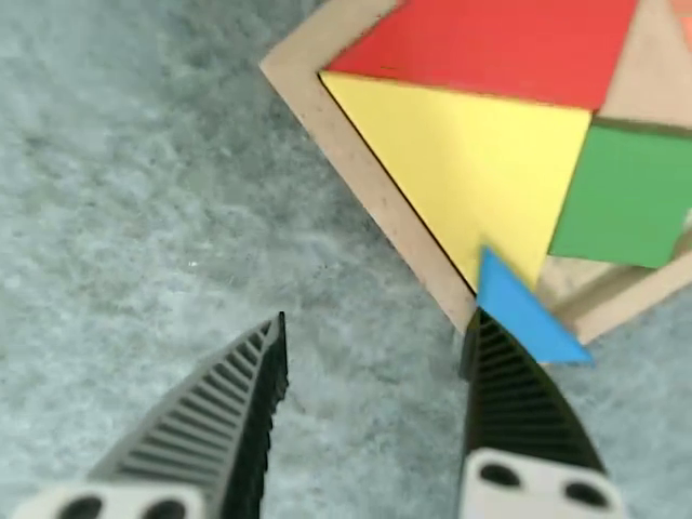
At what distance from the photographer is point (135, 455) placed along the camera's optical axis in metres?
0.080

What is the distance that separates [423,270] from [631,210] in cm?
5.9

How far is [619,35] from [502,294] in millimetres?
71

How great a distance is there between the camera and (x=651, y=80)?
12.1cm

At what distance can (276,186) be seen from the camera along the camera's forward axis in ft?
0.451

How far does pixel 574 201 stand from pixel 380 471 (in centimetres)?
11.9

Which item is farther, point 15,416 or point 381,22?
point 15,416

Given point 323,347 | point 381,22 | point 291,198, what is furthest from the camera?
point 323,347

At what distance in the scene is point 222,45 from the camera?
4.80 inches

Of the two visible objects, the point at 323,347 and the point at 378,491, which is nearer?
the point at 323,347

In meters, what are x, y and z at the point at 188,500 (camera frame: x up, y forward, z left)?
(-0.035, 0.071, 0.023)

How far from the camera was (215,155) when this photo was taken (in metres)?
0.133

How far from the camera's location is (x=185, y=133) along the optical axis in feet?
0.427

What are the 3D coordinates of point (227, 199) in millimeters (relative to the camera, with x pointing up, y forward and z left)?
(16, 138, 33)

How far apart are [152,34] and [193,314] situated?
80 mm

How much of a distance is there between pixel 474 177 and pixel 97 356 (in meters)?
0.129

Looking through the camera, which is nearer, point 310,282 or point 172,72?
point 172,72

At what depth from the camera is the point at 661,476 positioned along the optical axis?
0.191m

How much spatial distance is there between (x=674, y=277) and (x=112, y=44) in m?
0.166

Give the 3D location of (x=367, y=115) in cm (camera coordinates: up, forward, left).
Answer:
(3.6, 12.3, -0.6)

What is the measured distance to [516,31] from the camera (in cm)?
11.5

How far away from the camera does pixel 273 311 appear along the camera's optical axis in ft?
0.505

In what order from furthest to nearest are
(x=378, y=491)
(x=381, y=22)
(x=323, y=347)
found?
(x=378, y=491)
(x=323, y=347)
(x=381, y=22)
